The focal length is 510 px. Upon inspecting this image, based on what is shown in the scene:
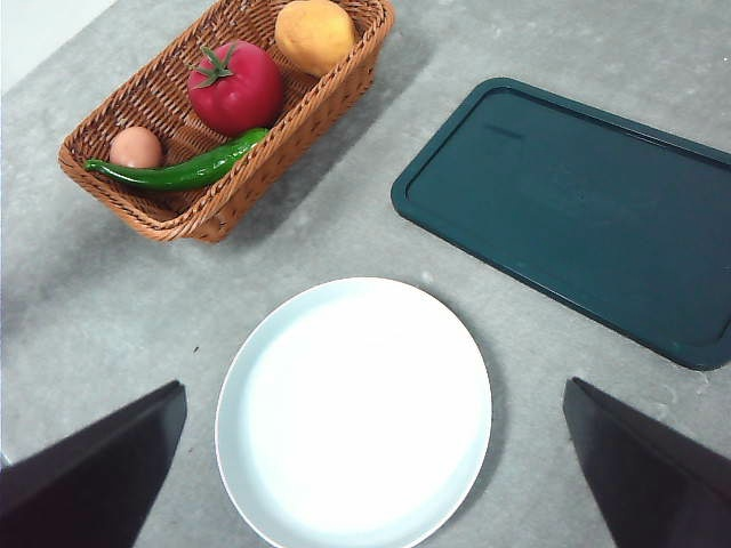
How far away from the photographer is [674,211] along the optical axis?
1.202ft

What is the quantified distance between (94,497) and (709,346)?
33.9cm

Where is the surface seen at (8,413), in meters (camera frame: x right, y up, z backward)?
(-0.295, -0.114, -0.416)

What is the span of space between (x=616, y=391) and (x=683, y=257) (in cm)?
10.5

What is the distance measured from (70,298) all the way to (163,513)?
22.0cm

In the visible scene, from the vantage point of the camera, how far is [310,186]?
46.0 centimetres

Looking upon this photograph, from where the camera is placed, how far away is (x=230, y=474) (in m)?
0.332

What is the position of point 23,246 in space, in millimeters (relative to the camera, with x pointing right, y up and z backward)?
(-344, 26, -507)

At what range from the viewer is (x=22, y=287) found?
1.578 feet

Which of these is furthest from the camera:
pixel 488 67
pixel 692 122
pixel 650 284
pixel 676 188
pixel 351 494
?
pixel 488 67

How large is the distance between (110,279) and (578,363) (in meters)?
0.392

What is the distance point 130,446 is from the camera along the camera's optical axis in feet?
0.327

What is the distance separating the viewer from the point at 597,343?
1.111ft

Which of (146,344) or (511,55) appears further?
(511,55)

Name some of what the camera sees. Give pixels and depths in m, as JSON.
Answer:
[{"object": "dark rectangular tray", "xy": [570, 210], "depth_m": 0.386}, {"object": "tomato", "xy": [237, 87], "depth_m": 0.435}, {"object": "green chili pepper", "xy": [178, 171], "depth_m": 0.451}, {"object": "orange fruit", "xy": [314, 33], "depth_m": 0.453}, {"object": "egg", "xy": [136, 147], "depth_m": 0.467}, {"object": "wicker basket", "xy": [290, 127], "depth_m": 0.409}]

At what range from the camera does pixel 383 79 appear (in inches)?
19.87

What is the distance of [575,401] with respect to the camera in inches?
4.58

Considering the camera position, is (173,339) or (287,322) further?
(173,339)
